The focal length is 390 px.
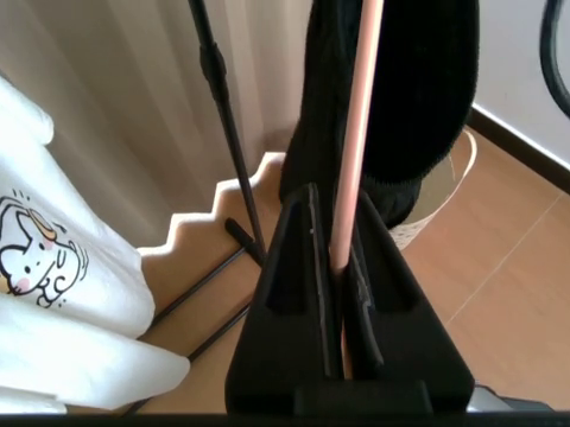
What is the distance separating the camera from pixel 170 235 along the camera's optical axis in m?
1.264

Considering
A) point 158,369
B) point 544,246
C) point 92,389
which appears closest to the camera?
point 92,389

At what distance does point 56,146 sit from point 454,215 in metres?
1.202

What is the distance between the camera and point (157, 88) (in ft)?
2.836

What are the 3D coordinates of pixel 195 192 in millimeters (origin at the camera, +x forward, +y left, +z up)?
(1218, 282, 66)

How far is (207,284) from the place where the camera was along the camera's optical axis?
122.1 centimetres

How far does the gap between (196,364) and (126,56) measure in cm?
82.0

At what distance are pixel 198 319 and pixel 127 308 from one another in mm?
414

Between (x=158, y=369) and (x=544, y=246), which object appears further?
(x=544, y=246)

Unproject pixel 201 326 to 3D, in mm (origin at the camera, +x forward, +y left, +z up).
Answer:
(1150, 250, -340)

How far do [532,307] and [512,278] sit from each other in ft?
0.341

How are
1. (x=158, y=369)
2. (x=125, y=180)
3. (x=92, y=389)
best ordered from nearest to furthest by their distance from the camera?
1. (x=92, y=389)
2. (x=158, y=369)
3. (x=125, y=180)

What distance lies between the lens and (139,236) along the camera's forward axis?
113.0cm

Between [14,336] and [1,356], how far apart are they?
23 mm

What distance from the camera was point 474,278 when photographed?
3.955 feet

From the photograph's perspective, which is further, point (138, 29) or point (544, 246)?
point (544, 246)

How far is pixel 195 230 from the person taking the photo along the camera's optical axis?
1.326m

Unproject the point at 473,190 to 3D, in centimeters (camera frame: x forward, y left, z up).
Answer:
(137.8, -69.3, 8.5)

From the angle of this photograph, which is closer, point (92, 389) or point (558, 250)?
point (92, 389)

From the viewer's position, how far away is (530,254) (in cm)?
123.6

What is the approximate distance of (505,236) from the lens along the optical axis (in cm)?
127.4

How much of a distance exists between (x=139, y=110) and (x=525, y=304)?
1.225 metres

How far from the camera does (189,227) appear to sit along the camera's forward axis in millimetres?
1336
